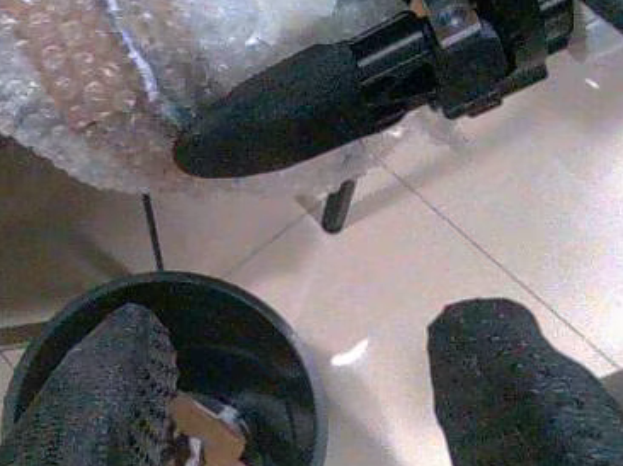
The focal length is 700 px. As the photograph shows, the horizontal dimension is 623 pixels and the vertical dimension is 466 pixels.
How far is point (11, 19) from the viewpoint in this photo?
0.575 ft

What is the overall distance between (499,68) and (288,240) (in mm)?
693

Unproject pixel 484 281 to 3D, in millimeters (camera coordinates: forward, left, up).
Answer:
(864, -207, -60)

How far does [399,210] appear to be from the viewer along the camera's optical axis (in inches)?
35.34

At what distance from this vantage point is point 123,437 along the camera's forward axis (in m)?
0.069

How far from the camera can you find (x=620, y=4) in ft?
0.378

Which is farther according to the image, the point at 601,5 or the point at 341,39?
the point at 341,39

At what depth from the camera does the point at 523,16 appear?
15.8 centimetres

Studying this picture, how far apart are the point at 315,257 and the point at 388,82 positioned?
67.9 cm

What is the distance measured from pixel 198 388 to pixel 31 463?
65.2 centimetres

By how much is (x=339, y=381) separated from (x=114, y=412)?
723mm

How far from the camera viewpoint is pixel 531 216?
92.0cm

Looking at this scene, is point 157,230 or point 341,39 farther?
point 157,230

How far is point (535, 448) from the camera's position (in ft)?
0.238

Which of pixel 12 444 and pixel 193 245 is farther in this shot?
pixel 193 245

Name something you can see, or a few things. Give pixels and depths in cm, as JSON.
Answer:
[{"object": "bubble wrap", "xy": [85, 34], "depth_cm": 17.6}, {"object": "bin", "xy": [274, 385], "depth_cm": 59.8}]

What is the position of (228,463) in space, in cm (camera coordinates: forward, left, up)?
(67.1, 8.1, -22.9)

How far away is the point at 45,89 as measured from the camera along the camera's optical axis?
18.1 cm
